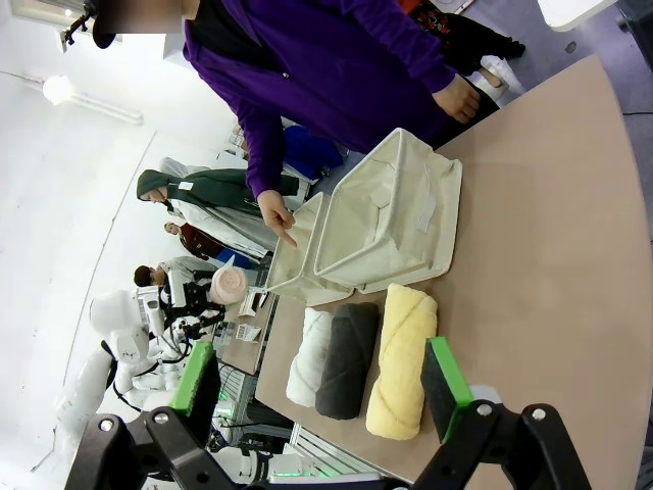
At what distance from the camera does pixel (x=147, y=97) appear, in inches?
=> About 168.8 inches.
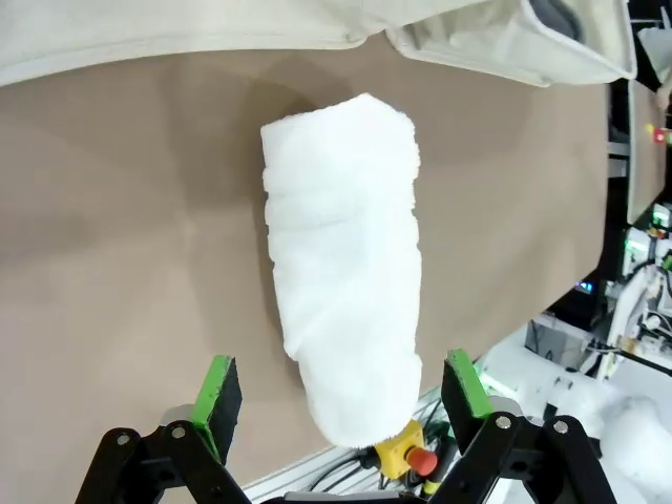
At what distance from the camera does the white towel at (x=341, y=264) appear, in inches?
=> About 7.7 inches.
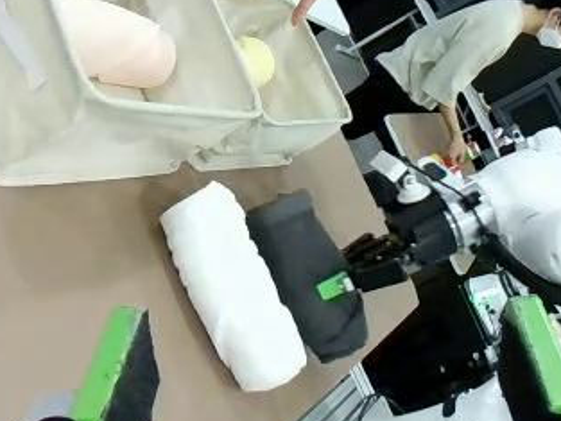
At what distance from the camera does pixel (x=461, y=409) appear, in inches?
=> About 40.7 inches.
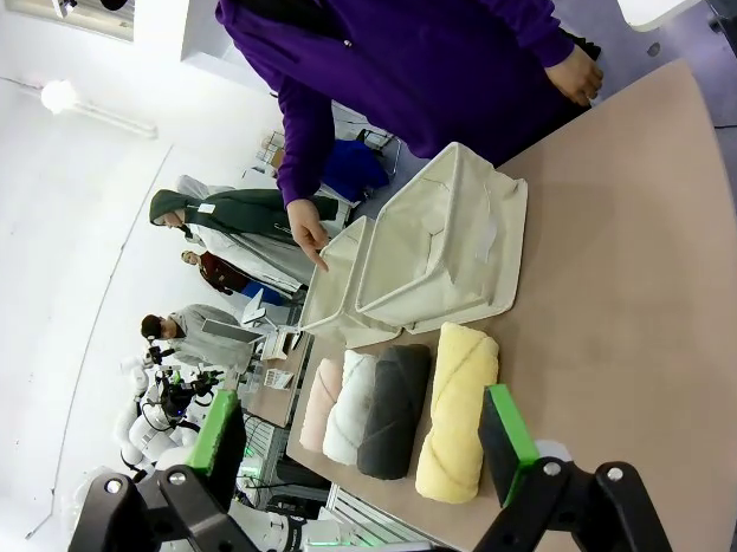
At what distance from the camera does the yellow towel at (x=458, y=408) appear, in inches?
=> About 19.2 inches.
